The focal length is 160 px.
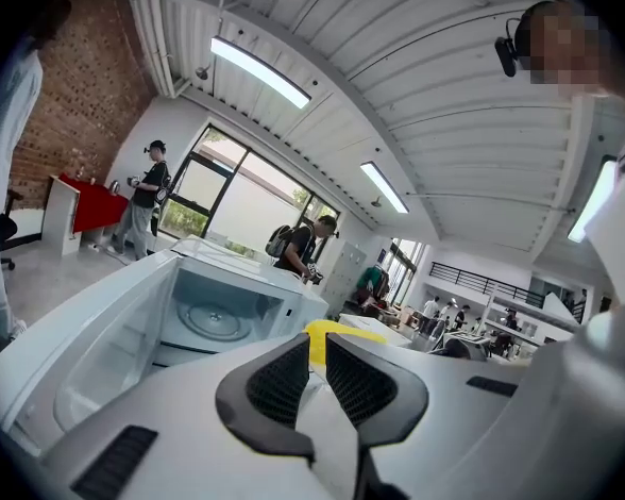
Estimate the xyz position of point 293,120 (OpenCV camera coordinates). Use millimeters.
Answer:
(-303, -2007, 2112)

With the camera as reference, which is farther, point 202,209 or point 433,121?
point 202,209

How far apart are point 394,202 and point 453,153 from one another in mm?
1125

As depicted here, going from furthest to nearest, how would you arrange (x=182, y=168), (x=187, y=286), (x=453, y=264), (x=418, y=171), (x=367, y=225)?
(x=453, y=264)
(x=367, y=225)
(x=182, y=168)
(x=418, y=171)
(x=187, y=286)

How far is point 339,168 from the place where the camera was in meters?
2.857

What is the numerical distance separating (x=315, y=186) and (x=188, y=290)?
3364 millimetres

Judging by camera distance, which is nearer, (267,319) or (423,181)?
(267,319)

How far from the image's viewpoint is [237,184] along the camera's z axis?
9.498ft

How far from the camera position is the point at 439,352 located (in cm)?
17.7

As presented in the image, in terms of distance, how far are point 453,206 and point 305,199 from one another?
2944 millimetres

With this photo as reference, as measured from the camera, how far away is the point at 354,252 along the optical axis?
3.788 metres

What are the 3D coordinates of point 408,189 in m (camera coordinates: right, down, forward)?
(1.616, -1.028, 2.376)

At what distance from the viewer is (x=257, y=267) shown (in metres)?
0.525

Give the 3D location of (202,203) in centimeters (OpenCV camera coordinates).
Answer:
(-207.7, -87.9, 266.5)

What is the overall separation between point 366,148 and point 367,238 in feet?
9.059

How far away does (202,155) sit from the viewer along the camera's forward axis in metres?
2.472

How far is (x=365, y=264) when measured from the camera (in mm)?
4550

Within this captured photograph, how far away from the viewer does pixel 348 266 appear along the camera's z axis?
12.469 feet

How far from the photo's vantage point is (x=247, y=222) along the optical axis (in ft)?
10.281

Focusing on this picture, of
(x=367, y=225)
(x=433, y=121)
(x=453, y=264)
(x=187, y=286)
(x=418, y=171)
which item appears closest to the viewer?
(x=187, y=286)

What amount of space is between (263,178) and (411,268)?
564.9 centimetres

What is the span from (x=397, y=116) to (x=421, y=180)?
42.38 inches

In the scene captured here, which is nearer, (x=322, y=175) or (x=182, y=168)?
(x=182, y=168)
